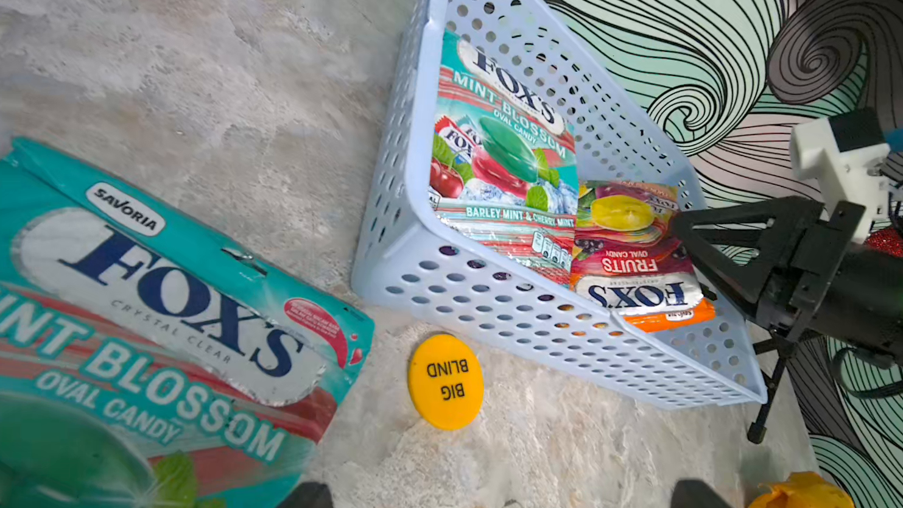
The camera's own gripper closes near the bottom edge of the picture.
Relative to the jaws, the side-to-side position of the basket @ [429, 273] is 33 millimeters to the left.
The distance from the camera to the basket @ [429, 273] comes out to 186 millimeters.
